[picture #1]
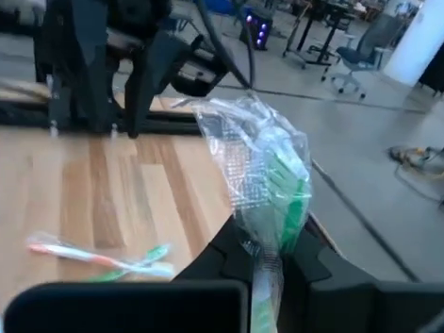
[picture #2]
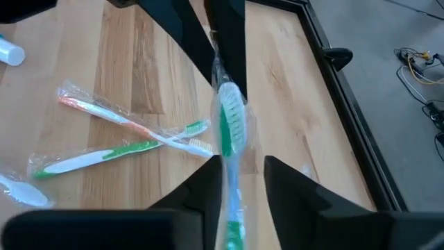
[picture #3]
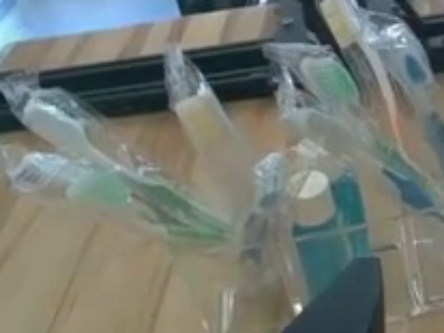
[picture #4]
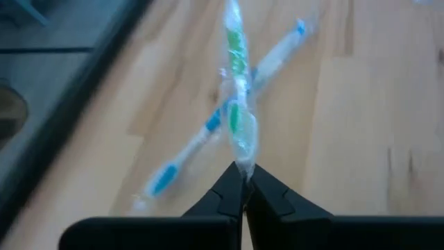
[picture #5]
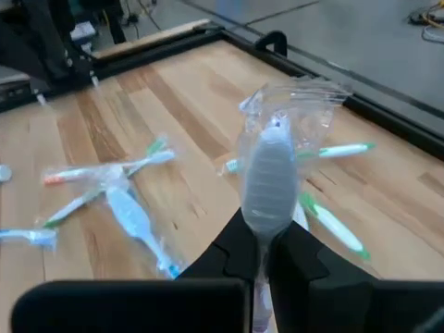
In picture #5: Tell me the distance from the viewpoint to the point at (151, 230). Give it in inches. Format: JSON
{"result_in": 13}
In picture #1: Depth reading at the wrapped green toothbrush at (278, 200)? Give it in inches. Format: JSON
{"result_in": 3}
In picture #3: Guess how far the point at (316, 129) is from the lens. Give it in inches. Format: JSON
{"result_in": 12}
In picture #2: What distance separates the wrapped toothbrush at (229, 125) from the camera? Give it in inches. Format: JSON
{"result_in": 4}
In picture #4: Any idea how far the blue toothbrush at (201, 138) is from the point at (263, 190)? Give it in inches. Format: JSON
{"result_in": 4}
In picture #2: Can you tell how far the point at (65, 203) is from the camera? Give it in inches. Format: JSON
{"result_in": 8}
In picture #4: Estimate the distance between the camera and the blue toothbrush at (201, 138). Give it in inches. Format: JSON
{"result_in": 7}
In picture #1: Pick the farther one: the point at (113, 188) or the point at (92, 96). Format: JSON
{"result": "point at (113, 188)"}
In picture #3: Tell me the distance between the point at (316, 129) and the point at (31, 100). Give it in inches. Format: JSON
{"result_in": 5}
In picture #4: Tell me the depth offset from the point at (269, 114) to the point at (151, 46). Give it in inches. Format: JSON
{"result_in": 4}
